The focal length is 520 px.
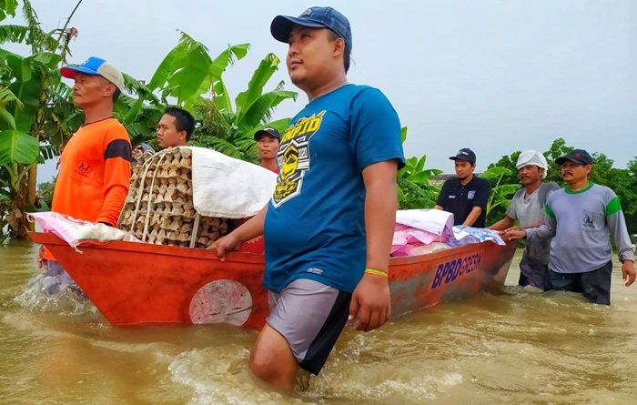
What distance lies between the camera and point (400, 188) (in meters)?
13.5

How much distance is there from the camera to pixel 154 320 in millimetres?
2723

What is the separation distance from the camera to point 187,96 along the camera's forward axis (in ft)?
32.0

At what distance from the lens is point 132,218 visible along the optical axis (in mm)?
2980

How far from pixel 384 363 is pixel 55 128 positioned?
888 cm

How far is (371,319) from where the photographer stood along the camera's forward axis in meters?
1.69

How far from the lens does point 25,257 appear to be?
23.1 feet

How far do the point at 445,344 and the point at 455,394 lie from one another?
909mm

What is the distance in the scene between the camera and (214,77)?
1000 cm

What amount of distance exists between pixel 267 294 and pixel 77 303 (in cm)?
114

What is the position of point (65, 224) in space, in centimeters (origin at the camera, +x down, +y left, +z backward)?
(10, 115, -237)

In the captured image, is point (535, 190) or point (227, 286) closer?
point (227, 286)

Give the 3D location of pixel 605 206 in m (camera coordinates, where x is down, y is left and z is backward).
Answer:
(0.03, -2.43, -4.41)

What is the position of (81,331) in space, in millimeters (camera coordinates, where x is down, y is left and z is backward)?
(675, 1238, -2727)

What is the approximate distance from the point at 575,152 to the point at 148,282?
12.2 ft

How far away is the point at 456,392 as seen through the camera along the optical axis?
2139 millimetres

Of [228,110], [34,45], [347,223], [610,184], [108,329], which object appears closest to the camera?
[347,223]

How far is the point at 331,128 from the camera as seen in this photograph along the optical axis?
6.16ft

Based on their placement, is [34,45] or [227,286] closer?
[227,286]

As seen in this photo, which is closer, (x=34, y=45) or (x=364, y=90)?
(x=364, y=90)

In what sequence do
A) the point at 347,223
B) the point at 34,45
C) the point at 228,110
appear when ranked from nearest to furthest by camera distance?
the point at 347,223 < the point at 34,45 < the point at 228,110

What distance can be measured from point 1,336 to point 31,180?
8.03 meters

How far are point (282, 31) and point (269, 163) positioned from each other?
3.07m
